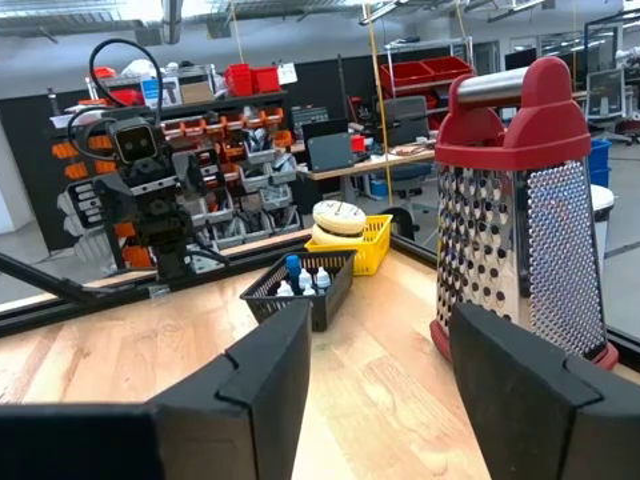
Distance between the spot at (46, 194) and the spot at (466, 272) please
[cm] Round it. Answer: Estimated: 444cm.
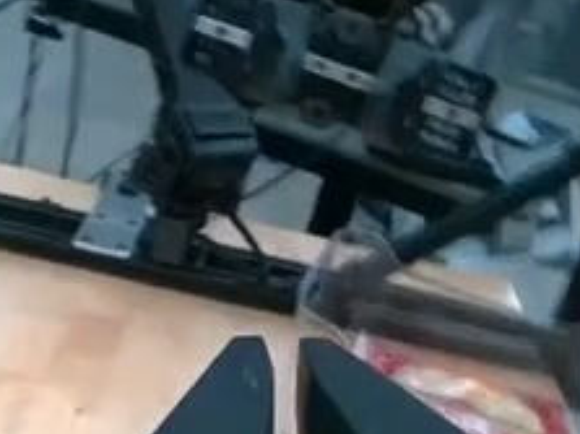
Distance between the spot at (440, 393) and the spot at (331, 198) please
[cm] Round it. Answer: Estimated: 45cm.
